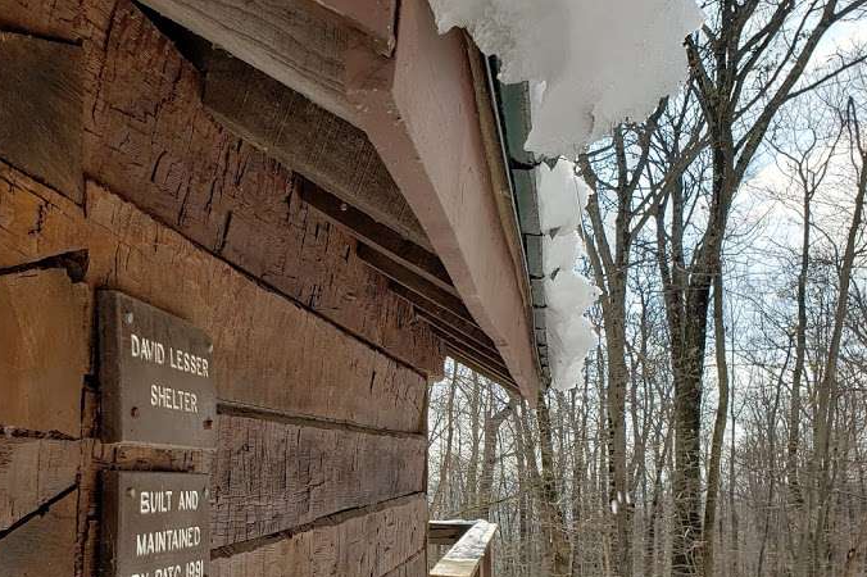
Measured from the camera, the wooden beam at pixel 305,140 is 7.4 ft away.
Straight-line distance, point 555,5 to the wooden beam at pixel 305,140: 1.8 ft.
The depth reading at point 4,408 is 6.1 ft.
